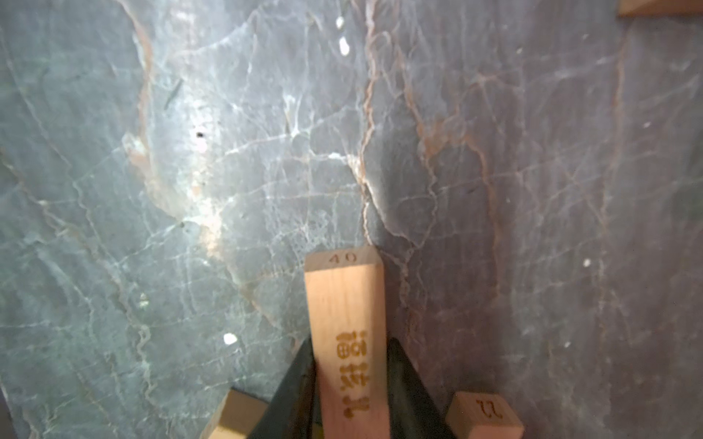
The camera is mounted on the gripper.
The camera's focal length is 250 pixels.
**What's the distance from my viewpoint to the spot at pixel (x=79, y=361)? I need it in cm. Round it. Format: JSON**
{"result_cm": 9}

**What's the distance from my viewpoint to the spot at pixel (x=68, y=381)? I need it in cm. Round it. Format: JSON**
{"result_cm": 9}

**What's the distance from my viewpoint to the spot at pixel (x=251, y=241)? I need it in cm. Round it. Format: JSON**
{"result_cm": 8}

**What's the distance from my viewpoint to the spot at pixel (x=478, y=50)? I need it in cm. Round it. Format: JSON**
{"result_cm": 8}

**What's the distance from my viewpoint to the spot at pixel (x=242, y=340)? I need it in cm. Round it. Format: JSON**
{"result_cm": 9}

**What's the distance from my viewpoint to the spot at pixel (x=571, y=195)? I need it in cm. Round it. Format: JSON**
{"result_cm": 10}

